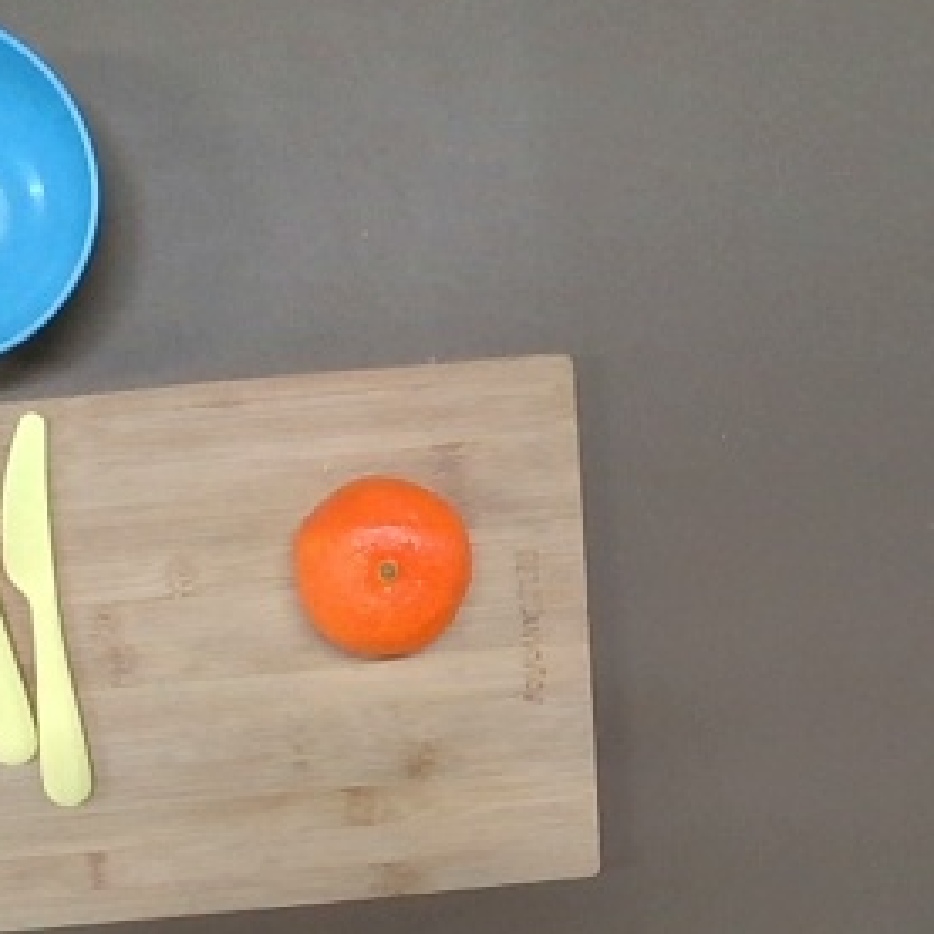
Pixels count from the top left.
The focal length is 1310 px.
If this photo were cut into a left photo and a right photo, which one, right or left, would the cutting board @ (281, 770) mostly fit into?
Left.
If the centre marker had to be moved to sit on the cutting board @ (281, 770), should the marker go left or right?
Left.
